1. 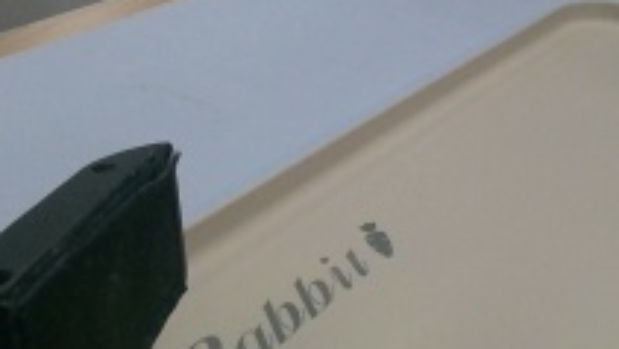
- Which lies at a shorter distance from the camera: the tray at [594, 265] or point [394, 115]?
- Closer: the tray at [594, 265]
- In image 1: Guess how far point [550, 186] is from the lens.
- It's roughly 9.9 inches from the lens.
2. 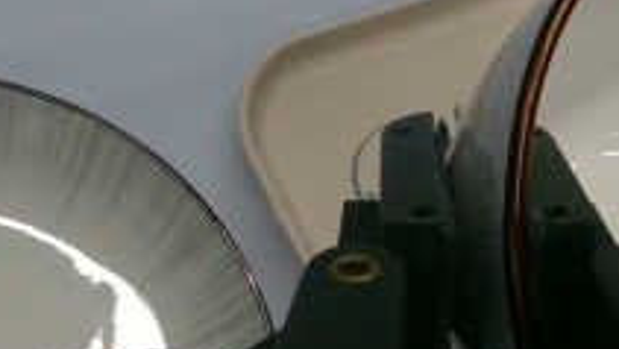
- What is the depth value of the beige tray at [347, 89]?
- The depth is 8.5 inches.
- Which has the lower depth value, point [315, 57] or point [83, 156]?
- Point [83, 156] is closest.
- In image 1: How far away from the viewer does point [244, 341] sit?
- The camera is 8.1 inches from point [244, 341].
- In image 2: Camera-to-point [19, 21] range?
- Depth: 8.2 inches.
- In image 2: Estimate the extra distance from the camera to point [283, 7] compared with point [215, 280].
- Estimated 2.5 inches.
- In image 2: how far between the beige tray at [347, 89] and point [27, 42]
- It comes to 3.9 inches.
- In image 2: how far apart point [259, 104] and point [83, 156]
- About 2.2 inches, straight-line.
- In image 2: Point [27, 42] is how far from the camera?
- 8.1 inches from the camera.
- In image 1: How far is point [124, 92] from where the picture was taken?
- About 13.8 inches from the camera.
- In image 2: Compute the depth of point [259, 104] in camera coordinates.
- Estimated at 8.0 inches.
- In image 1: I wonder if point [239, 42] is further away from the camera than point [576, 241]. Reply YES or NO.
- YES
